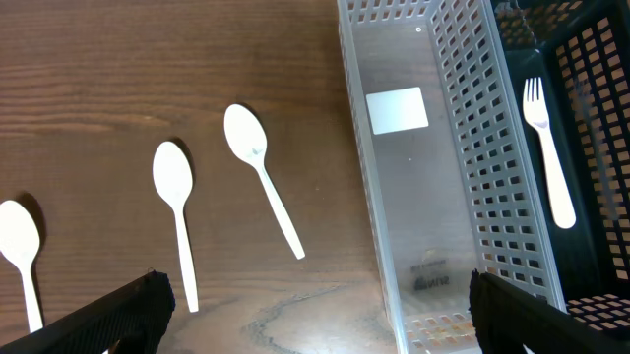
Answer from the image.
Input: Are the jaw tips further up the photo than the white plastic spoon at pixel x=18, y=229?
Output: No.
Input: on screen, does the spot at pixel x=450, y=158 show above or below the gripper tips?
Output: Above.
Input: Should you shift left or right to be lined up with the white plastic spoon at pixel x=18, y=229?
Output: Left.
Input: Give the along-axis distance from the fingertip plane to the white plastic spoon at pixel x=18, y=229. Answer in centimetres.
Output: 18 cm.
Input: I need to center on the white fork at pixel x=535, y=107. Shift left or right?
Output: Right.
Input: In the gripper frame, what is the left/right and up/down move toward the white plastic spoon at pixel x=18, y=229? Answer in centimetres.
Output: 29 cm left, 11 cm down.
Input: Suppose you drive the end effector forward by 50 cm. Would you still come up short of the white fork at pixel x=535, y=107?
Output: No.
